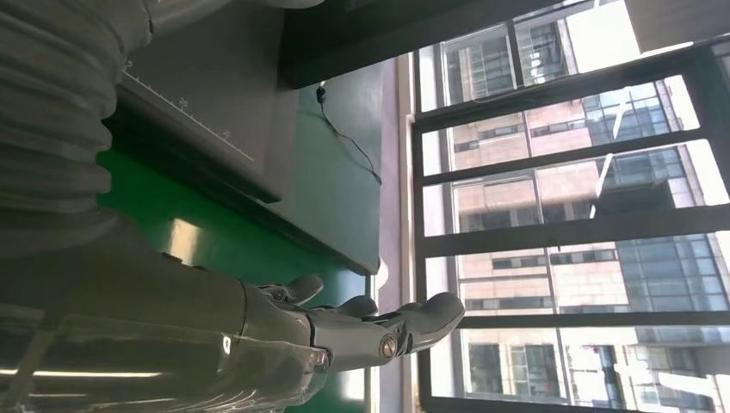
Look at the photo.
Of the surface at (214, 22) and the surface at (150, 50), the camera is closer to the surface at (150, 50).
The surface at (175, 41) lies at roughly 308 millimeters from the camera.
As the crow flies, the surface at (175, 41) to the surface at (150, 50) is 29 millimeters.
